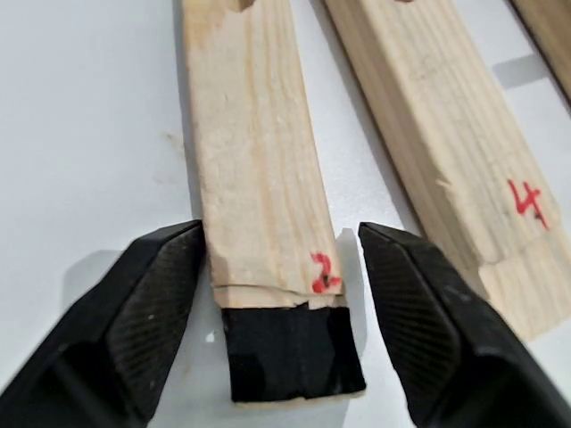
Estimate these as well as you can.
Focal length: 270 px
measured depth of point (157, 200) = 10 cm
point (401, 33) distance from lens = 11 cm
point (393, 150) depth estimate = 12 cm
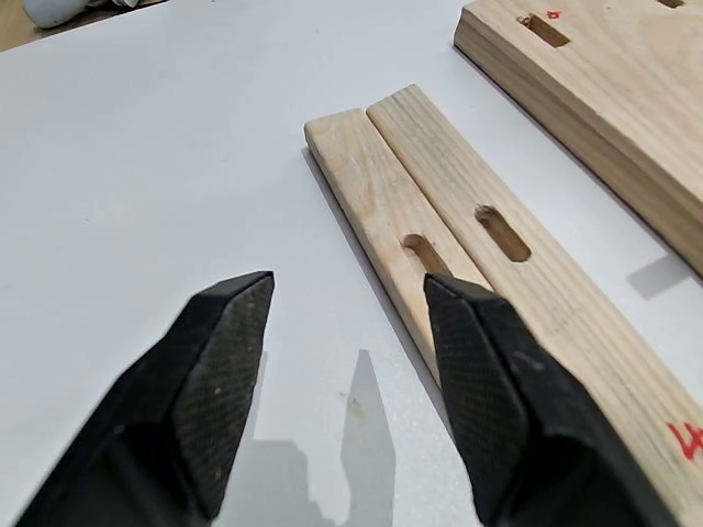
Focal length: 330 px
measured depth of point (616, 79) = 17 cm
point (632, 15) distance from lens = 20 cm
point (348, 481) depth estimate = 13 cm
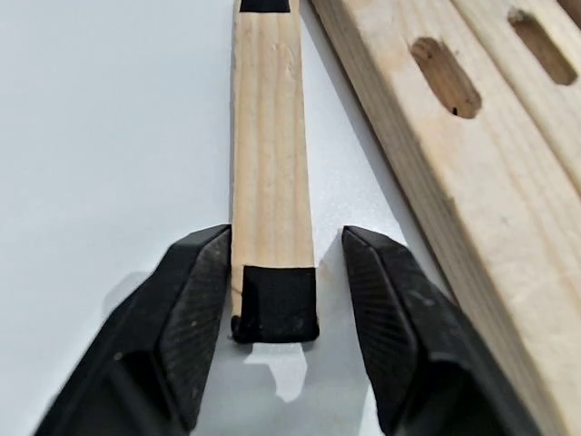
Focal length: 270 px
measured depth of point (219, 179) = 10 cm
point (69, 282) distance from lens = 9 cm
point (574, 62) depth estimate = 9 cm
